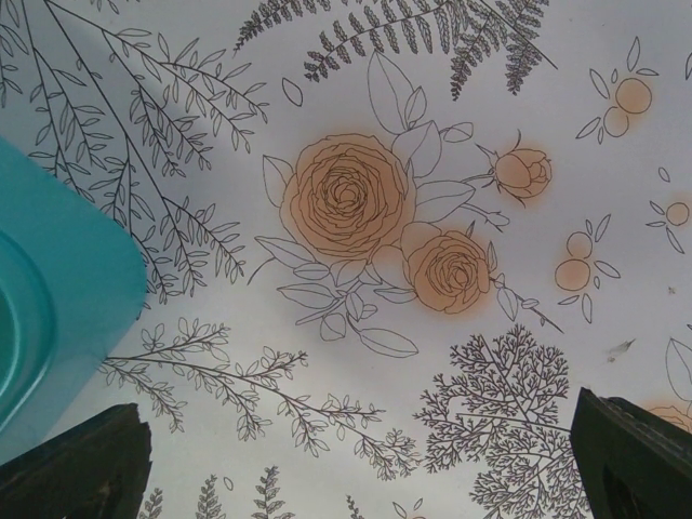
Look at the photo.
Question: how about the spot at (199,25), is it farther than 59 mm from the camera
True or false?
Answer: True.

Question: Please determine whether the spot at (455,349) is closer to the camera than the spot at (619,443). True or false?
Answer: False.

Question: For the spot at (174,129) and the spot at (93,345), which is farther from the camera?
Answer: spot at (174,129)

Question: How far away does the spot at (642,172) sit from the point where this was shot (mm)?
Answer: 152

